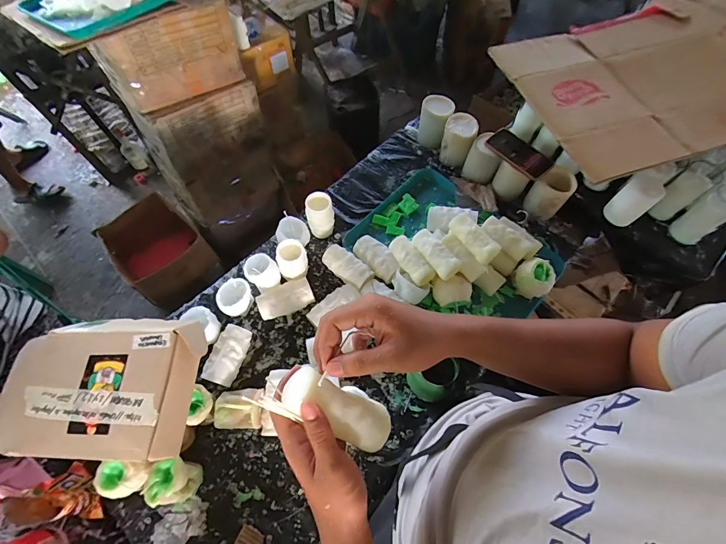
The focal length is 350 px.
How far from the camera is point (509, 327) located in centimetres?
37.0

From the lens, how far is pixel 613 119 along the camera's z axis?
850mm

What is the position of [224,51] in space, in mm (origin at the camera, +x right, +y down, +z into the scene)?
(-411, -652, 1037)

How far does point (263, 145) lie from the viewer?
132.6cm

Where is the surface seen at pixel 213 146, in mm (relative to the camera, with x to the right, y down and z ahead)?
(-503, -423, 1180)

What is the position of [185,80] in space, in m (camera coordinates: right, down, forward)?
(-0.516, -0.559, 1.020)

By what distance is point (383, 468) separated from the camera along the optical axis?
2.133ft

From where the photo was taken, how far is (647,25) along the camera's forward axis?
1092mm

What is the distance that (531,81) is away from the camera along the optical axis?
87.8cm

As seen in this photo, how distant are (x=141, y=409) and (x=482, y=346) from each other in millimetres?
521

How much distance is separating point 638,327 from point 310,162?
1.55 meters

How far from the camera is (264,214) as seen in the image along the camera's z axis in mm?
1513

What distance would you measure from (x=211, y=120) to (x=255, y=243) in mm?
591

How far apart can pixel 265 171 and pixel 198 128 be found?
32.0cm

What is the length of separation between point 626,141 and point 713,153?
0.694ft

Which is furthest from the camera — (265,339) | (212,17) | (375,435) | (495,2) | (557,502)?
(495,2)

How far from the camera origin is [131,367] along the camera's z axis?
57.4 centimetres

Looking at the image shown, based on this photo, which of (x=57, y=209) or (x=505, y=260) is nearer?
(x=505, y=260)

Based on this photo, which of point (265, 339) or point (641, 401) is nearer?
point (641, 401)

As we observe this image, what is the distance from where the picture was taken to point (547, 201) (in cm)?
86.5

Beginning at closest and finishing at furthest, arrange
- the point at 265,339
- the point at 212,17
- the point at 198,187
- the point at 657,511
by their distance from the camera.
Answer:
the point at 657,511
the point at 265,339
the point at 212,17
the point at 198,187

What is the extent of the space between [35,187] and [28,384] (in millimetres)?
1561

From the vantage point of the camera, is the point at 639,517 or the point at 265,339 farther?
the point at 265,339
